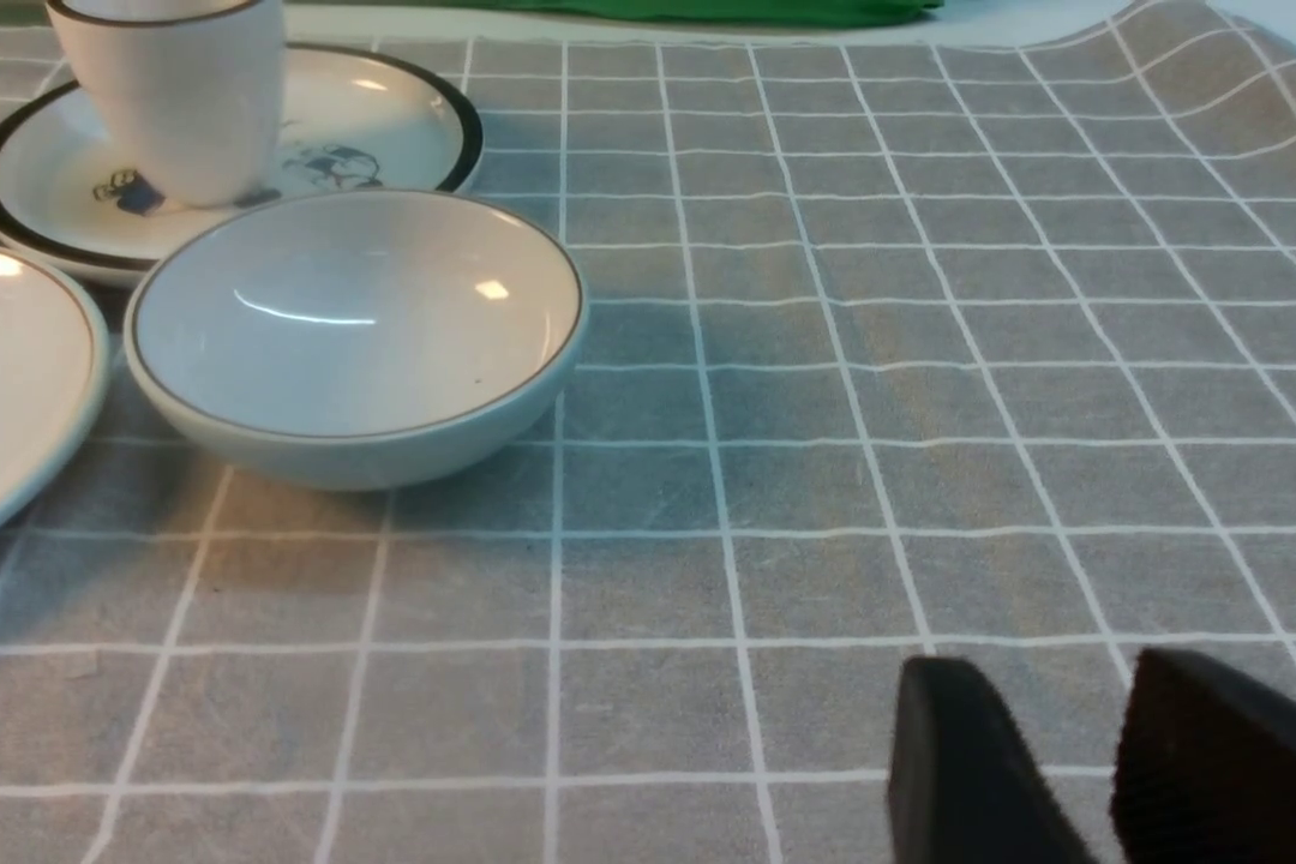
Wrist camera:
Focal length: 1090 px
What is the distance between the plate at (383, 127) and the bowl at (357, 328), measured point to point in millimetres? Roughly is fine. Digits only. 157
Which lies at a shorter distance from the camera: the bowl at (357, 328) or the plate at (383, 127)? bowl
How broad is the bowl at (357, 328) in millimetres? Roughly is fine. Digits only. 124
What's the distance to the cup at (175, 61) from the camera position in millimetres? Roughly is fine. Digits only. 372
